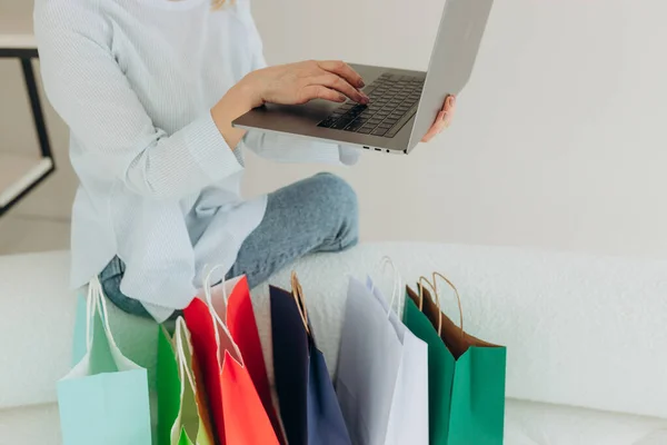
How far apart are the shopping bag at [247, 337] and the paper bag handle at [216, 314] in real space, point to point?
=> 0.4 ft
